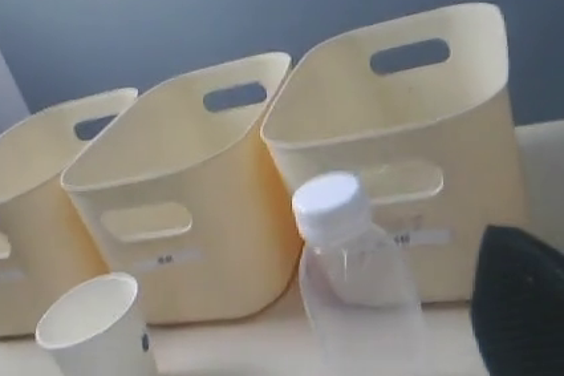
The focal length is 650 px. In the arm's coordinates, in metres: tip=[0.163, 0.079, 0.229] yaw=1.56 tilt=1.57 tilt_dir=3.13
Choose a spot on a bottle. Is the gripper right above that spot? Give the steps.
Bottle: pixel (364, 320)
Where the gripper would land: below the picture
Error right in the picture ≈ 0.014 m
Error up in the picture ≈ 0.185 m
Picture right, in the arm's axes = (cos(yaw), sin(yaw)) = (cos(1.56), sin(1.56)) = (0.011, 1.000)
Picture up, in the arm's axes = (-sin(yaw), cos(yaw)) = (-1.000, 0.011)
Move = error right × picture right + error up × picture up = 0.014 × (0.011, 1.000) + 0.185 × (-1.000, 0.011) = (-0.185, 0.016) m
New position = tip + move = (0.163, 0.079) + (-0.185, 0.016) = (-0.022, 0.095) m
Length of the move = √((-0.185)² + 0.016²) = 0.186 m
Lined up (within 0.02 m)? 0.186 ≥ 0.02, so no
